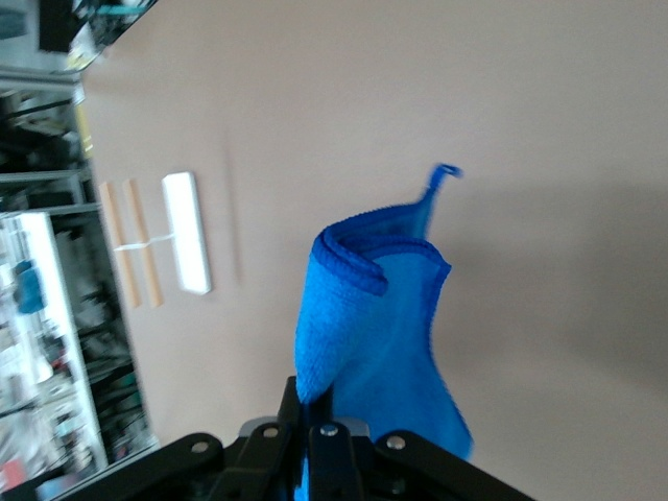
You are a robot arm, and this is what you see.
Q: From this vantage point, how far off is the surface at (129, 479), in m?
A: The depth is 0.10 meters.
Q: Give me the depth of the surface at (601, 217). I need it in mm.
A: 321 millimeters or so.
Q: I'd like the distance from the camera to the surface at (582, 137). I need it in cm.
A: Close to 32 centimeters.
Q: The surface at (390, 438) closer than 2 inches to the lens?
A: No.
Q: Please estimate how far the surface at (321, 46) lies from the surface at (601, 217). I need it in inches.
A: They're about 14 inches apart.
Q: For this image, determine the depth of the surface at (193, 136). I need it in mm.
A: Close to 741 millimeters.
